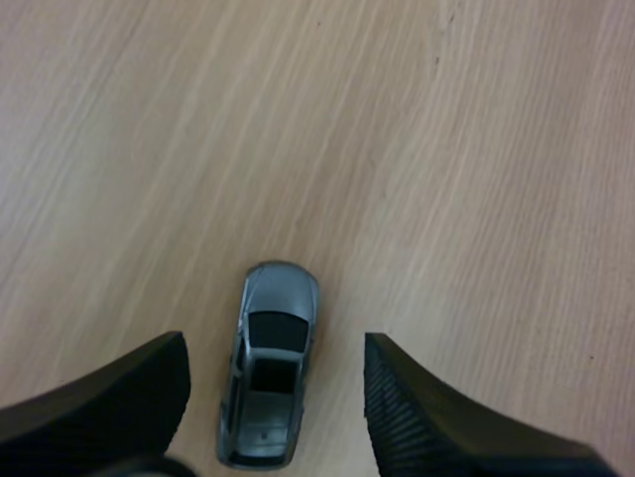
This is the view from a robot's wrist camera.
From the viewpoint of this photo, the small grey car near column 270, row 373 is 5 inches away.
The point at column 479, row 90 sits 7 inches from the camera.
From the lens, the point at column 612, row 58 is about 7 inches away.
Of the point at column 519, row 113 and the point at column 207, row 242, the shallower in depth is the point at column 207, row 242.
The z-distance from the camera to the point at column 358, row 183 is 6 inches.
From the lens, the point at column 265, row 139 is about 6 inches away.
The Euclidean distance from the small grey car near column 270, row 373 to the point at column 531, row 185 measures 5 inches.
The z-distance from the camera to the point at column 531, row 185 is 7 inches.
